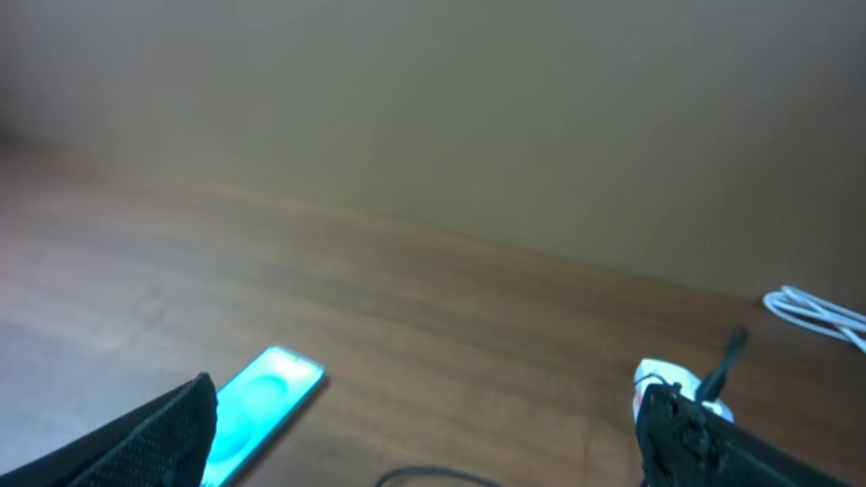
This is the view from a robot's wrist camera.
<question>Say how far the tool tip is from the phone.</question>
<answer>Approximately 33.4 cm.</answer>
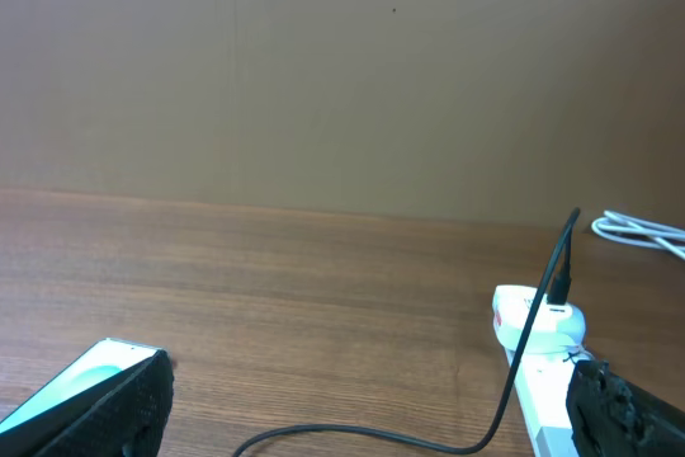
<question>Say how far the tool tip is from the phone.</question>
<answer>Approximately 32.9 cm.</answer>
